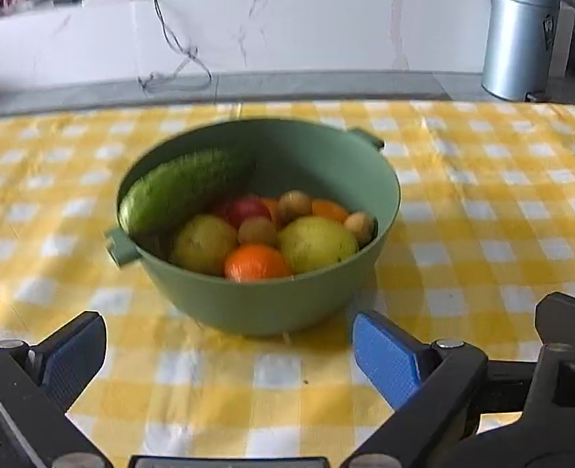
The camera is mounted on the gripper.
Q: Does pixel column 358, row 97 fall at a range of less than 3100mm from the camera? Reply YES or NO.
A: YES.
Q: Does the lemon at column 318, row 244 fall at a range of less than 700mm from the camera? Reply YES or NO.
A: YES.
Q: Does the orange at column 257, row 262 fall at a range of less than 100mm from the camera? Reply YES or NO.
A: NO.
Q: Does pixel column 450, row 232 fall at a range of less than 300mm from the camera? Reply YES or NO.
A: NO.
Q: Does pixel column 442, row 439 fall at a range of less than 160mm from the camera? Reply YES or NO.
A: YES.
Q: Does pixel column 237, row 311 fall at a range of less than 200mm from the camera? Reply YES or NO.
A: NO.
